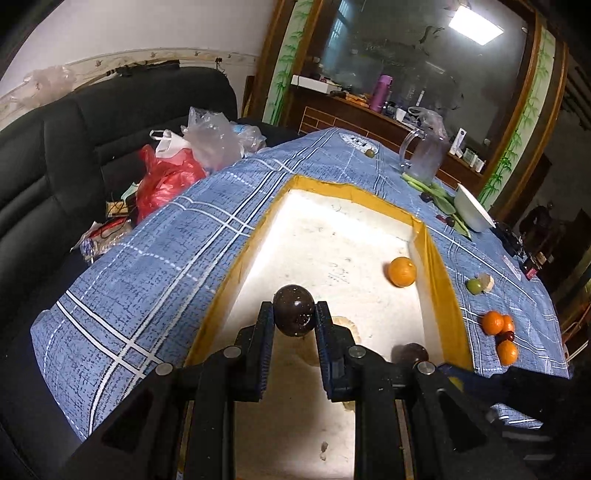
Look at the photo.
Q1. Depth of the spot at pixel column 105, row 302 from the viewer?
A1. Approx. 115 millimeters.

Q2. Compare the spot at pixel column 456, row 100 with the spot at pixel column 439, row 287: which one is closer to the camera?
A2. The spot at pixel column 439, row 287.

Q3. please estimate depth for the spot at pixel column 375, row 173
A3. Approx. 442 millimeters.

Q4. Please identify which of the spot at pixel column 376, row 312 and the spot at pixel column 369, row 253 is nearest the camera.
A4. The spot at pixel column 376, row 312.

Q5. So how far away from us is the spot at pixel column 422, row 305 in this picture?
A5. Approx. 212 millimeters.

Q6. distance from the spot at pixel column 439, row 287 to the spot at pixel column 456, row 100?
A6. Approx. 1315 millimeters.

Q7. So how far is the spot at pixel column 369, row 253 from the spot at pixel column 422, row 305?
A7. Approx. 85 millimeters.

